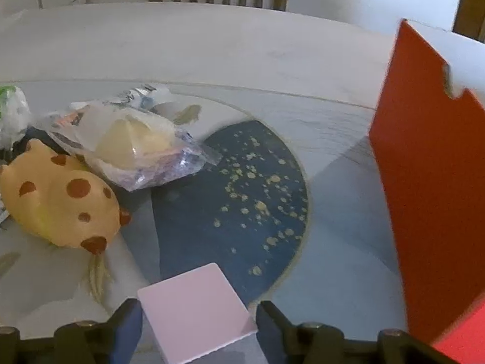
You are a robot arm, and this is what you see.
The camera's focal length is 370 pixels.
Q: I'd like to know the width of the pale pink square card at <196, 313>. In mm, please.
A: around 37 mm
